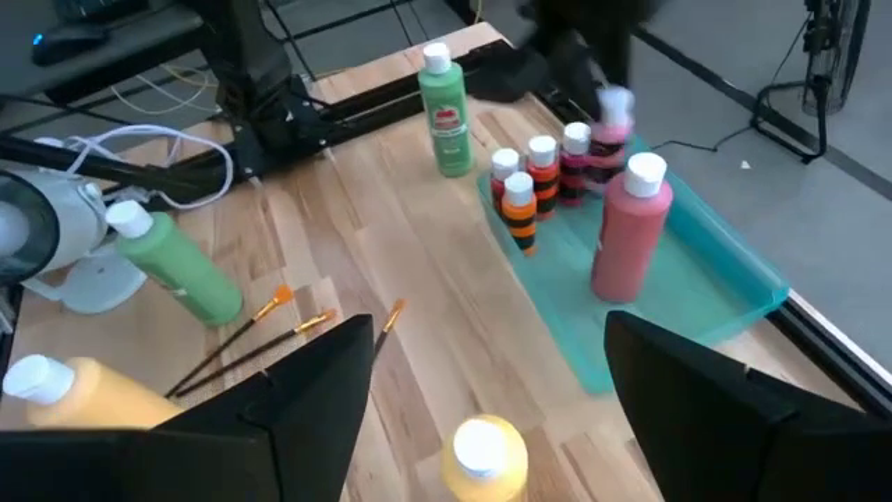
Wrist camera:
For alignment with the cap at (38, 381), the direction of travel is left.
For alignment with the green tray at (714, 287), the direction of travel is right.
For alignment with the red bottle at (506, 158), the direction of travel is right.
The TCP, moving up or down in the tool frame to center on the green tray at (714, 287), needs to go 132 mm down.
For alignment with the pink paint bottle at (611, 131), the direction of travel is right.
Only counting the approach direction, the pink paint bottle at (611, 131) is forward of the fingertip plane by 286 mm.
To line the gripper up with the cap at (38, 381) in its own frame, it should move 284 mm left and 127 mm down.
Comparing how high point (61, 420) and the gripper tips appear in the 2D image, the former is lower.
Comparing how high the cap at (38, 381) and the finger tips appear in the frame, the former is lower.
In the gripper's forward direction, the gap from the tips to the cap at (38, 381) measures 147 mm.
